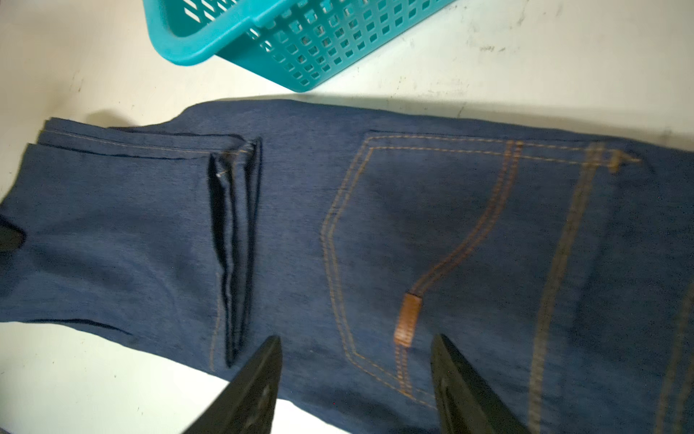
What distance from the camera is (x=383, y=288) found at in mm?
152

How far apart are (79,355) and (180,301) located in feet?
0.678

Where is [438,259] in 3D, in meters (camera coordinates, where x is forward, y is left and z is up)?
(0.148, -0.052, -0.027)

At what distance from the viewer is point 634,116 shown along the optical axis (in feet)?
0.470

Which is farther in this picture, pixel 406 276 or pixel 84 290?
pixel 84 290

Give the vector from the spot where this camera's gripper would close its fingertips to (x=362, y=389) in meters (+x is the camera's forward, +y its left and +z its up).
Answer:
(0.067, -0.006, -0.061)

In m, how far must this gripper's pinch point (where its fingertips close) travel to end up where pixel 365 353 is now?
0.071

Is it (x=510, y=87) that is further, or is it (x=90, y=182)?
(x=90, y=182)

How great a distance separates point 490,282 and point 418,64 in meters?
0.154

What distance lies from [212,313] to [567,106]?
28.5 cm

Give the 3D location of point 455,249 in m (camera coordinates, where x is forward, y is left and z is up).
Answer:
(0.147, -0.061, -0.022)

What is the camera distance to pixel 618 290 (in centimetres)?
12.1

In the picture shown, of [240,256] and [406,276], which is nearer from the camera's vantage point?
[406,276]

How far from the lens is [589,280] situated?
0.409 feet

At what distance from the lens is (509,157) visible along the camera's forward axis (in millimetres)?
145

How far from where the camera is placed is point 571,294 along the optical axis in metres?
0.126

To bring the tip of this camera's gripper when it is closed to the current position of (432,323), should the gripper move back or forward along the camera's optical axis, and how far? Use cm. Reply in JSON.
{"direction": "forward", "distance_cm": 5.0}

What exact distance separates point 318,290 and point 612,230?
16.6 cm

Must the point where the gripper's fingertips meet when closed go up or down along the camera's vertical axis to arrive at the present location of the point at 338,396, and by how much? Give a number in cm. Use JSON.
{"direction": "down", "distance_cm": 6.6}

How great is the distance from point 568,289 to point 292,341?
0.170 m

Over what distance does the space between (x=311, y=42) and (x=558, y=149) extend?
0.534 ft

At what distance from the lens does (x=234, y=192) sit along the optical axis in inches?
7.57

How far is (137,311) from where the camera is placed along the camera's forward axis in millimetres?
222

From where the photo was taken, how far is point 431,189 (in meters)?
0.153

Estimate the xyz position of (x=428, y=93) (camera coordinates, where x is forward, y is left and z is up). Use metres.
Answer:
(0.181, -0.055, 0.082)

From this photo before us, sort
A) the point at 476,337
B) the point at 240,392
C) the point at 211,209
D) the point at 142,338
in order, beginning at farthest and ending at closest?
the point at 142,338, the point at 211,209, the point at 476,337, the point at 240,392

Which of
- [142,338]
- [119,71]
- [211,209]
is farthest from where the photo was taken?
[119,71]
